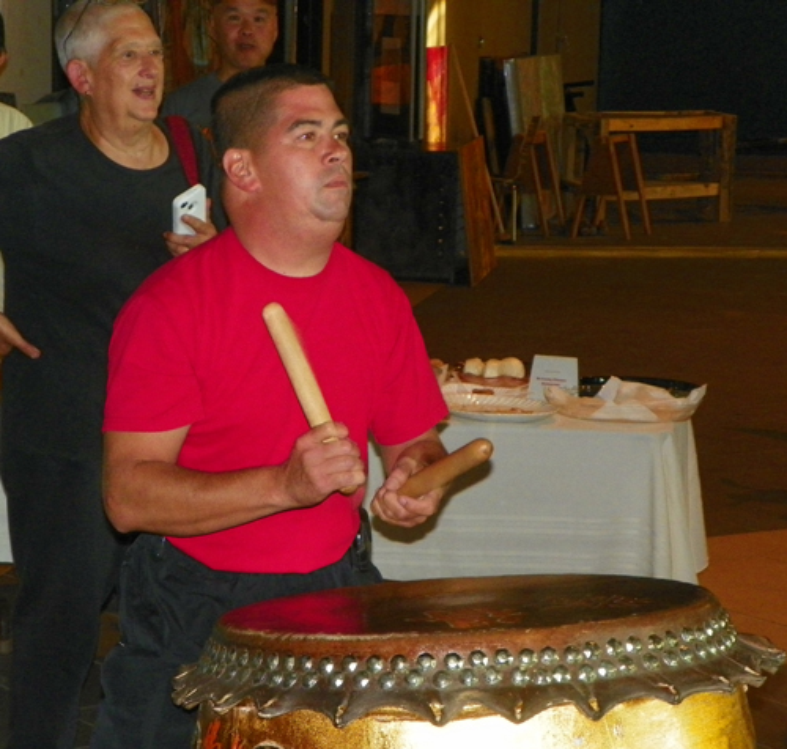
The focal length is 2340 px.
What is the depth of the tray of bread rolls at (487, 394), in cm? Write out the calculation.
Edge pixels: (432, 361), (552, 414)
True size ~ 34.3 cm
Apparent size = sqrt((552 - 432)**2 + (414 - 361)**2) = 131 px
Depth = focal length * true size / apparent size = 2340 * 34.3 / 131 = 612.7 cm
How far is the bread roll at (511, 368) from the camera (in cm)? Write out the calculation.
Edge pixels: (500, 367), (524, 367)
True size ~ 6.9 cm
Apparent size = 524 - 500 = 24 px
Depth = focal length * true size / apparent size = 2340 * 6.9 / 24 = 672.8 cm
